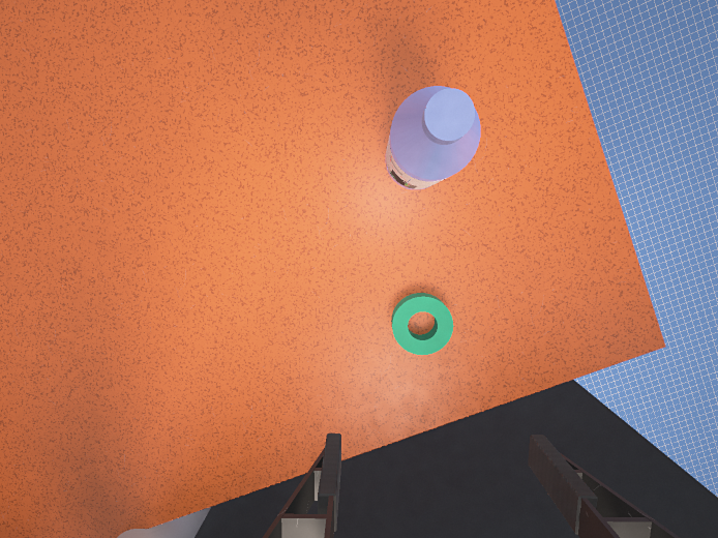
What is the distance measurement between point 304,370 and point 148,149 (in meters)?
0.302

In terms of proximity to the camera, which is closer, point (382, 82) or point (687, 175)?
point (382, 82)

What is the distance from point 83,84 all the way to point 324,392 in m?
0.431

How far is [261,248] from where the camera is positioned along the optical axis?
394mm

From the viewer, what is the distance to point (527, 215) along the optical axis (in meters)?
0.378

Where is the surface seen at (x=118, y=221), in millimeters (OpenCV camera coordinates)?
(-272, -53, 396)

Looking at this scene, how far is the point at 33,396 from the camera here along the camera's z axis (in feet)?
1.421

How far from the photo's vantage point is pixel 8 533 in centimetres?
46.5

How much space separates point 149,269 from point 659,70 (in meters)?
1.591

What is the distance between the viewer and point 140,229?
0.397 m

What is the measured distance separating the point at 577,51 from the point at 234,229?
4.410 ft

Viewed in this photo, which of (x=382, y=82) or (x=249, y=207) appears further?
(x=249, y=207)

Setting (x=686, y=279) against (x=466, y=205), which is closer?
(x=466, y=205)

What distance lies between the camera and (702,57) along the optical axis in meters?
1.163

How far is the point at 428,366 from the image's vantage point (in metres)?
0.407

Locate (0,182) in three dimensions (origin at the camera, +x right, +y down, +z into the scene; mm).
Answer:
(-406, -97, 395)

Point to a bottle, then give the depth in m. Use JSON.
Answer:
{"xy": [432, 144], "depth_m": 0.235}

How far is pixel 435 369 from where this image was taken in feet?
1.337
